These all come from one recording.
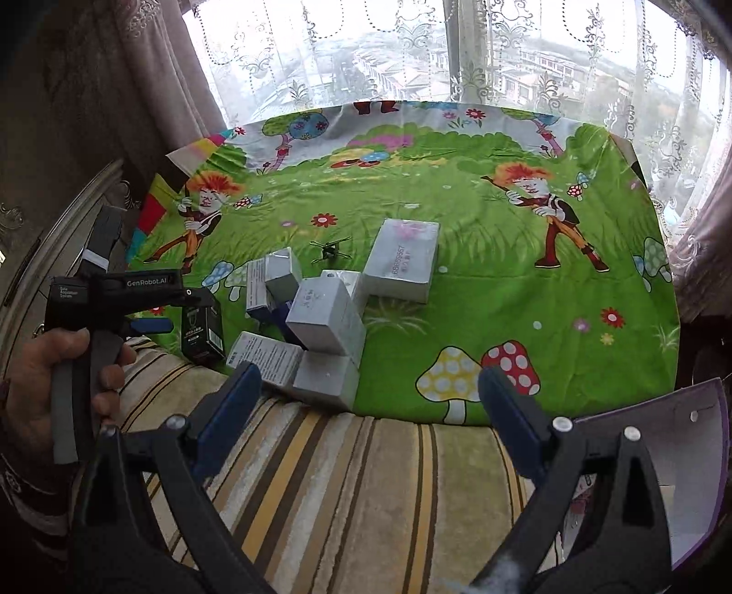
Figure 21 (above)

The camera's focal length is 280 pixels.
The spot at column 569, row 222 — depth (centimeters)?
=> 32.7 cm
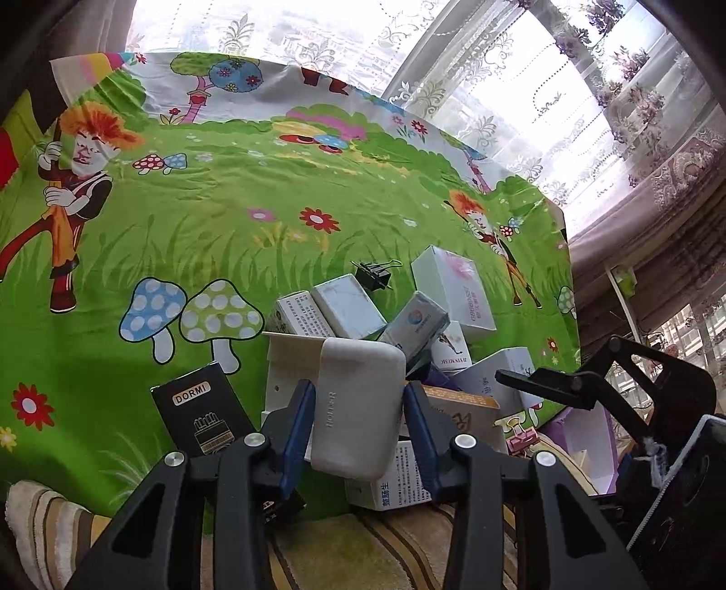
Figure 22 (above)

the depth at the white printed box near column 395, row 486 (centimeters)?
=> 12.8 cm
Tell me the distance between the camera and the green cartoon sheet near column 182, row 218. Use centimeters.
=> 19.1 cm
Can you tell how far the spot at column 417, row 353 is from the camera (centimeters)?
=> 16.5 cm
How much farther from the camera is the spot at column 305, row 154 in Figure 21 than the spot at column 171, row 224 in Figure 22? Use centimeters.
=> 38.0 cm
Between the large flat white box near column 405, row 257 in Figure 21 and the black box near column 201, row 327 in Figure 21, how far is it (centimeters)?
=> 22.7 cm
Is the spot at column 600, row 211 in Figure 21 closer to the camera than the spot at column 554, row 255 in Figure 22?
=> yes
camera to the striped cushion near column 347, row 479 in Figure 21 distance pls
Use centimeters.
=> 14.1 cm
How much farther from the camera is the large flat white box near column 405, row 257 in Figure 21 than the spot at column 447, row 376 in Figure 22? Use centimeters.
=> 9.5 cm
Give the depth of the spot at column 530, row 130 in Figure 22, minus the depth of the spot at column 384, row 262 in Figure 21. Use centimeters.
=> 25.8 cm
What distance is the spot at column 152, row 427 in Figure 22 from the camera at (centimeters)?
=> 11.8 cm
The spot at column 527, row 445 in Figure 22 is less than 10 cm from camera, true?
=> no
